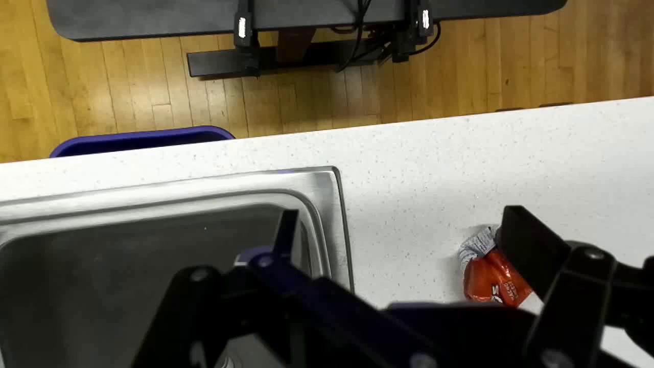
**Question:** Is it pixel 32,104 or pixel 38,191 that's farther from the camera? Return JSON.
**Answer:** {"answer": "pixel 32,104"}

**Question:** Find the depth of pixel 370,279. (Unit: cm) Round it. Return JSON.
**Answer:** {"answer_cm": 47}

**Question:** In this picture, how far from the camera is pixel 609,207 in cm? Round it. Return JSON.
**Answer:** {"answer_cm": 51}

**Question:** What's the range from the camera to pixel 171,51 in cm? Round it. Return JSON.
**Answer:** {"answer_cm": 122}

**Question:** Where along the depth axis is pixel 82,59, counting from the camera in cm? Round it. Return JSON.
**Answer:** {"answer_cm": 118}

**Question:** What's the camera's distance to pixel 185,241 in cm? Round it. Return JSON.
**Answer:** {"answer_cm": 56}

